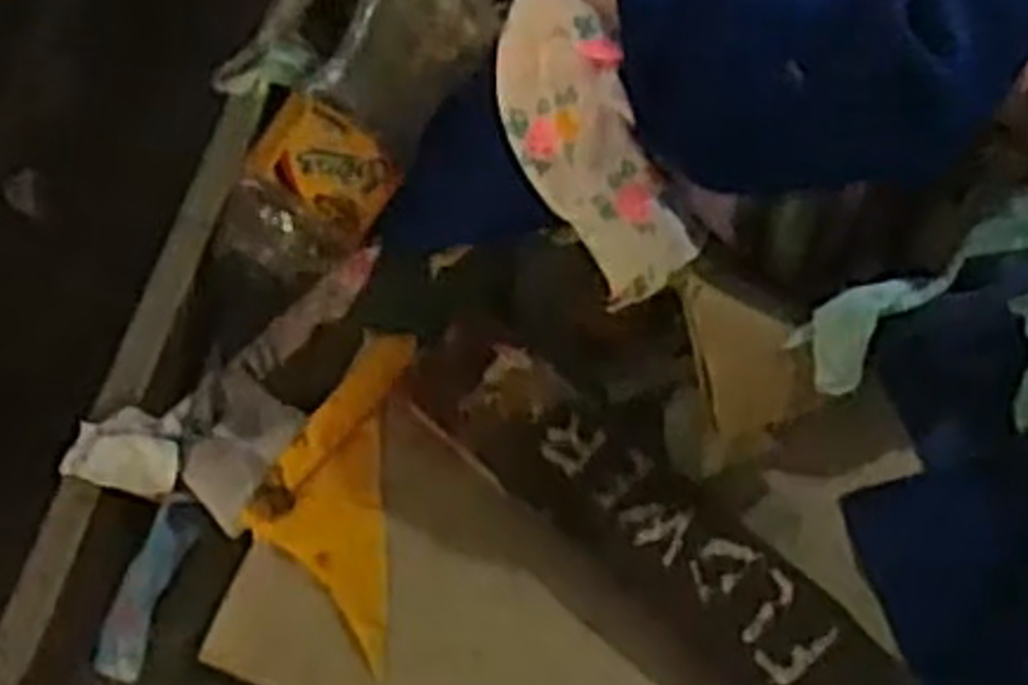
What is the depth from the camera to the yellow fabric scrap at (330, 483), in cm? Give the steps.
Edges: (407, 335), (371, 672)
Actual span across the view ≈ 13.7 cm
Span in the image = √((407 - 371)² + (672 - 335)²) = 339 px
Focal length ≈ 1430 px
Distance from the camera = focal length × actual span / span in the image = 1430 × 13.7 / 339 = 57.8 cm
